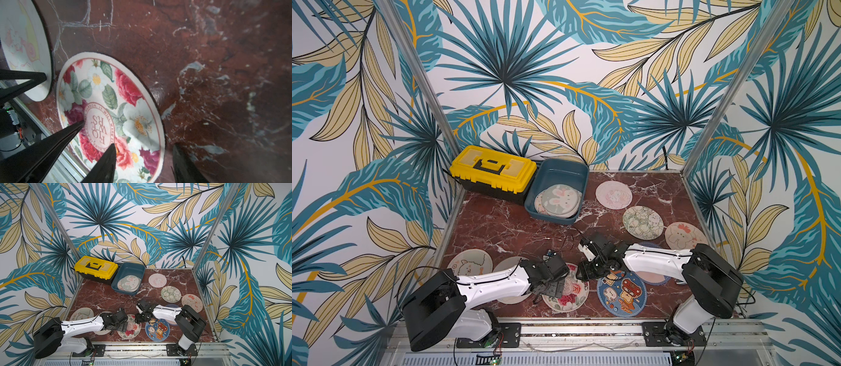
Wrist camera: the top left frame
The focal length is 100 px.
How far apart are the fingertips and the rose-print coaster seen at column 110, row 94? ~0.062 m.
